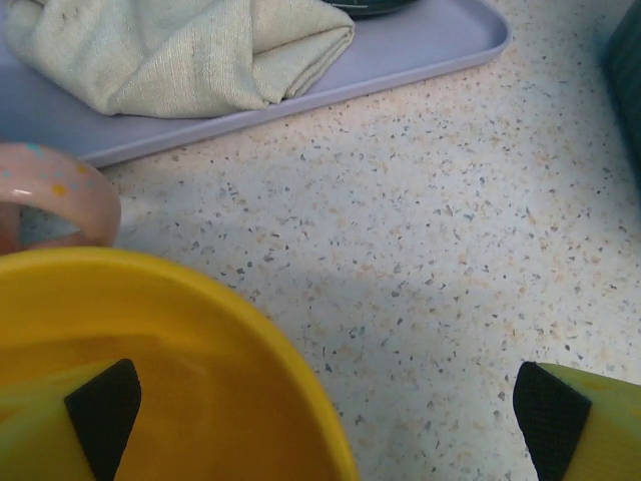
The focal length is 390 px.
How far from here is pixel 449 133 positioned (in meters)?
0.210

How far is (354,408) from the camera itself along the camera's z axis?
5.22 inches

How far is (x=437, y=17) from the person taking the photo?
0.266 meters

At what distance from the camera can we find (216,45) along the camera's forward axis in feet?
0.568

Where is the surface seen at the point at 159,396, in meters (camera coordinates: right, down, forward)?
(-0.052, 0.051, 0.126)

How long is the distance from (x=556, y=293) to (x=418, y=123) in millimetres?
109

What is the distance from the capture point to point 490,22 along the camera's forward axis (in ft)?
0.841

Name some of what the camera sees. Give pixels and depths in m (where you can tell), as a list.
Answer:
- pink cup [51, 190]: 0.088 m
- yellow bowl [150, 331]

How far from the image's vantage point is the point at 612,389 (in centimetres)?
7.5

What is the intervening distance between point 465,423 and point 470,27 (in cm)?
25.0

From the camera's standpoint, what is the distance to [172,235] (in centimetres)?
16.1

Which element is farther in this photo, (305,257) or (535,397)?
(305,257)

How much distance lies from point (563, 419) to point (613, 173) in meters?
0.183

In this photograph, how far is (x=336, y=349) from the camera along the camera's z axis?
0.143 m

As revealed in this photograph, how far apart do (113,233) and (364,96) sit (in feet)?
0.525

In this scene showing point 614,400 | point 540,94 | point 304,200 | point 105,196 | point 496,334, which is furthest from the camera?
point 540,94

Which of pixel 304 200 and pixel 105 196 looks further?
pixel 304 200

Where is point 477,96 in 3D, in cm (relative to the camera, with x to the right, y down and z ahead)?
(9.3, -8.5, 22.9)
